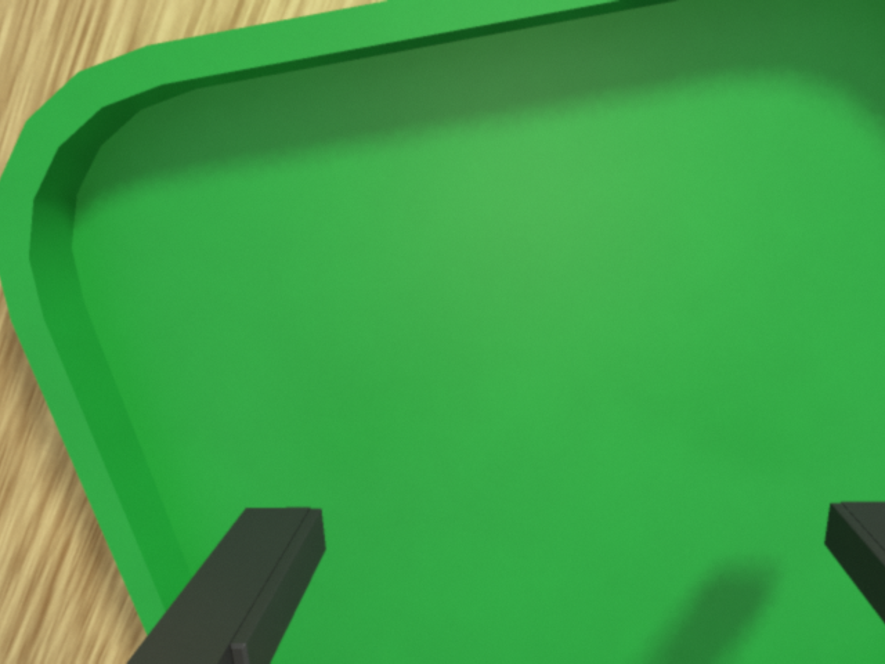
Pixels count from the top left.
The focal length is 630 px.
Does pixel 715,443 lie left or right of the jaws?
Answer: right
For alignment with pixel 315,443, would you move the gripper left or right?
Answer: left
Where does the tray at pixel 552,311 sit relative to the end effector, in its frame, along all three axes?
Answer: left by 0.4 cm, up by 3.9 cm, forward by 1.8 cm
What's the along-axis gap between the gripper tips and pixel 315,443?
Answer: ~1.9 cm
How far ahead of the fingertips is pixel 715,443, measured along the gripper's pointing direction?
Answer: ~1.8 cm
